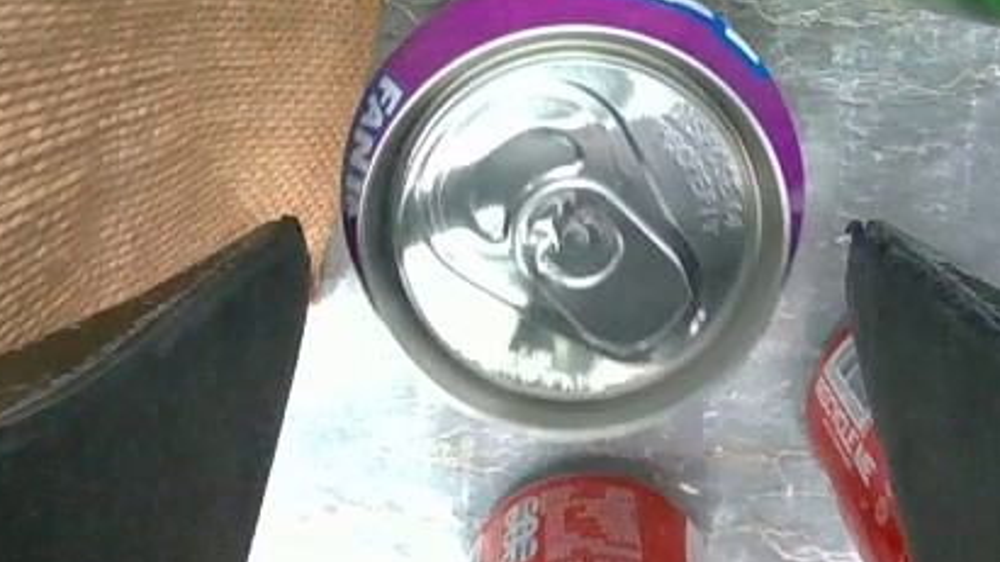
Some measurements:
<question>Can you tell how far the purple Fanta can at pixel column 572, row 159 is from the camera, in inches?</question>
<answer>5.7 inches</answer>
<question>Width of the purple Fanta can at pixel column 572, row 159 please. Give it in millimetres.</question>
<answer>72 millimetres</answer>
